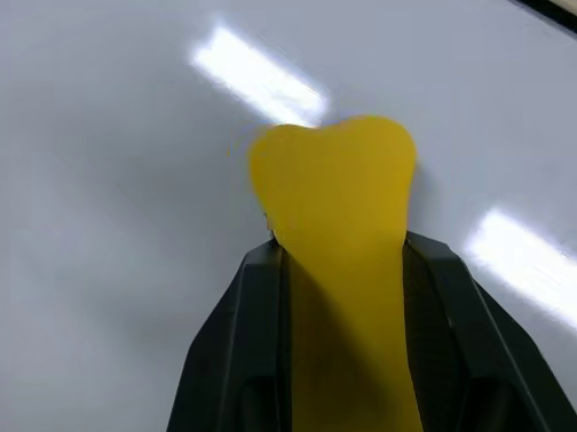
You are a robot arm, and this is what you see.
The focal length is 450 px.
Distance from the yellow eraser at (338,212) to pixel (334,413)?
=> 1.6 inches
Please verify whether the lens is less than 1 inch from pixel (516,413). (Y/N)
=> N
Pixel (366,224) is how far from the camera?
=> 3.6 inches
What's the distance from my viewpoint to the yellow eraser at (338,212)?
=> 3.5 inches
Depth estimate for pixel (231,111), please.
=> 4.8 inches
